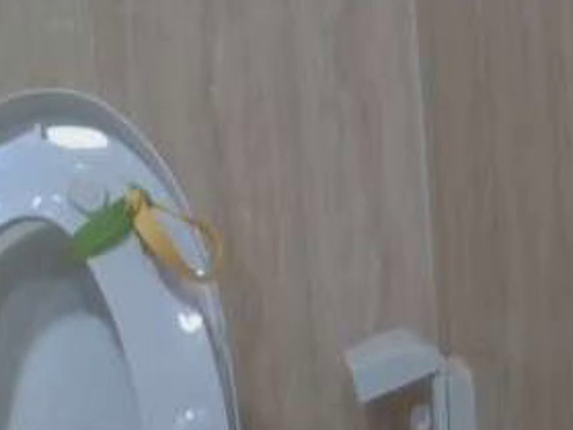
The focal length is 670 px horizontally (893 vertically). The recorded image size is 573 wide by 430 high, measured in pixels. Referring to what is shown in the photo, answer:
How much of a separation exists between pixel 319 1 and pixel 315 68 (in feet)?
0.237

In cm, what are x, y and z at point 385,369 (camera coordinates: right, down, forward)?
(12.9, 15.3, 86.2)

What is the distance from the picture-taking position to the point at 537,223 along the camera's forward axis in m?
0.638

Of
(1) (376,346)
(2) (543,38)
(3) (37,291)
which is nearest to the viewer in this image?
(2) (543,38)

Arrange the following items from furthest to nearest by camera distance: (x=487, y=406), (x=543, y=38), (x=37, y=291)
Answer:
(x=487, y=406) > (x=37, y=291) > (x=543, y=38)

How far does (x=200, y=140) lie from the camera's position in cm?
97.3

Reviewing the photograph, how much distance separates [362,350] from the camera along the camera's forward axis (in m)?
0.916

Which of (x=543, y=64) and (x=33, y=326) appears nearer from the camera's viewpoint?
(x=543, y=64)

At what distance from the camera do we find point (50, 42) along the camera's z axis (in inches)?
37.40

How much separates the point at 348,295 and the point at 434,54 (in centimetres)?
28.6

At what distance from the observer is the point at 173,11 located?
0.965 meters

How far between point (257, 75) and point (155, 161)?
1.085 feet

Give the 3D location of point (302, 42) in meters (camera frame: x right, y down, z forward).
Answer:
(0.022, -0.186, 0.981)

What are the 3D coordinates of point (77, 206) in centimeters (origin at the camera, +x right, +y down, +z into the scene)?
(-20.1, -0.5, 63.6)

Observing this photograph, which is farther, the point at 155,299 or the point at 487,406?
the point at 487,406

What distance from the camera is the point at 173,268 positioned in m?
0.622

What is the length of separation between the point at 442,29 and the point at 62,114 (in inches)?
18.91

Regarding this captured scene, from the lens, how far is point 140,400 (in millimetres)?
605

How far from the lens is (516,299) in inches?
27.36

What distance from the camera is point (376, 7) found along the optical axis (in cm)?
98.7

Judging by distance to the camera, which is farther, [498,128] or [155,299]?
[498,128]

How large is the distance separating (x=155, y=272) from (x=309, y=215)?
39.7 cm

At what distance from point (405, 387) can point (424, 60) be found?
1.149 ft
